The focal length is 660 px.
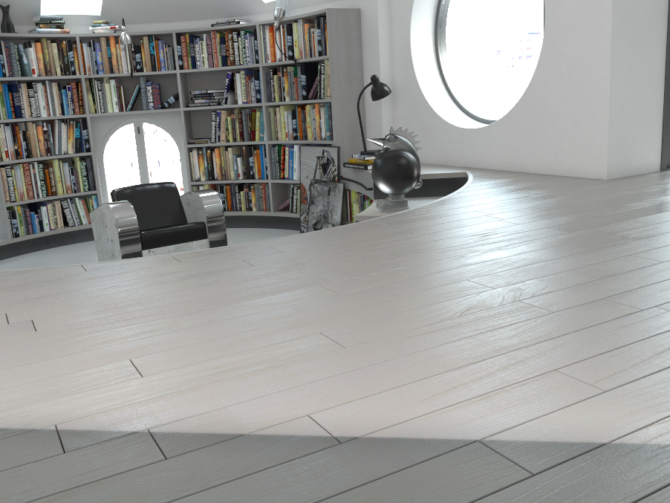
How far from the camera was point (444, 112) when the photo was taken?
17.9 feet

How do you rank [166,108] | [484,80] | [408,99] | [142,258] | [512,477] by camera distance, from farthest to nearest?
[484,80], [166,108], [408,99], [142,258], [512,477]

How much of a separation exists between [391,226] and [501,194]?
40.2 inches

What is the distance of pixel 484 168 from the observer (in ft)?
16.5

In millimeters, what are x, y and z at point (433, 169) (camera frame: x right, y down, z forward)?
(769, -639, 5162)

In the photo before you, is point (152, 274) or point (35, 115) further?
point (35, 115)

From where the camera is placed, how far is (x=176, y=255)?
2.74 m

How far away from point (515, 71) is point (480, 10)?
33.5 feet

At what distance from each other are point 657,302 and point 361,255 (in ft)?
3.54

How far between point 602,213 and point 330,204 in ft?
10.5

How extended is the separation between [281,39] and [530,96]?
272cm

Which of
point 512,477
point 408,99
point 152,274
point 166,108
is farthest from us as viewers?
point 166,108

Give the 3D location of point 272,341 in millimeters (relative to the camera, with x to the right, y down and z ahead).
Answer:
(-163, 233, 1707)

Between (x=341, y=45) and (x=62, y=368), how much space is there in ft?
15.7

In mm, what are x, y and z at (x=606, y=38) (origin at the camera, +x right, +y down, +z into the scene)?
(1616, -1270, 3946)

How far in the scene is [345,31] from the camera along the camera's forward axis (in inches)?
230

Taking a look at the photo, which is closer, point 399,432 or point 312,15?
point 399,432

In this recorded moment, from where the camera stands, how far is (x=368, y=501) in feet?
3.34

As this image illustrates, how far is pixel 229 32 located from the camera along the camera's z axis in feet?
21.4

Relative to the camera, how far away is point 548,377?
1411 mm

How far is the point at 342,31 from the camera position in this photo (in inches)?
229

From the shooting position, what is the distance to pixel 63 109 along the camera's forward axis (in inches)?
255

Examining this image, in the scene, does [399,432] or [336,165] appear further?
[336,165]
